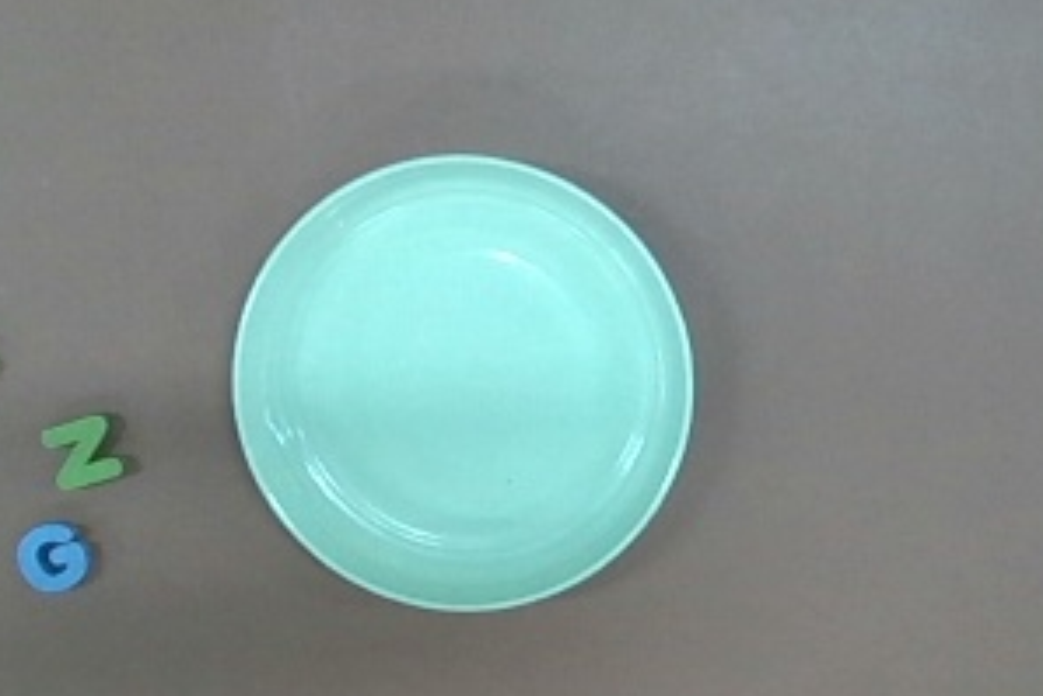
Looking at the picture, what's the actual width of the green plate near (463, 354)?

Roughly 19.6 cm.

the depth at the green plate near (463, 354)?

It's about 60.2 cm away.

